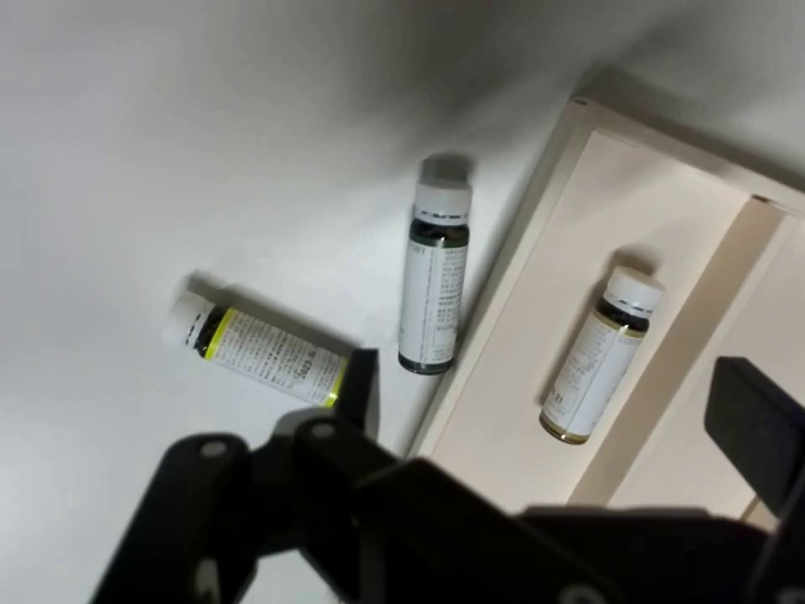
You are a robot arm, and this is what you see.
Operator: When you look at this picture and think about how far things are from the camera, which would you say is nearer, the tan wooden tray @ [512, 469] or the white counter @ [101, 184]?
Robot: The white counter is closer to the camera.
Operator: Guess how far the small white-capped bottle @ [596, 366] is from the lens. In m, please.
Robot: 0.26 m.
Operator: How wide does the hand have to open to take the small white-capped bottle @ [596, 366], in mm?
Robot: I'd estimate 24 mm.
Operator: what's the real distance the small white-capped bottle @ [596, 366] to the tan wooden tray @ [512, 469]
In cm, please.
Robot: I get 8 cm.
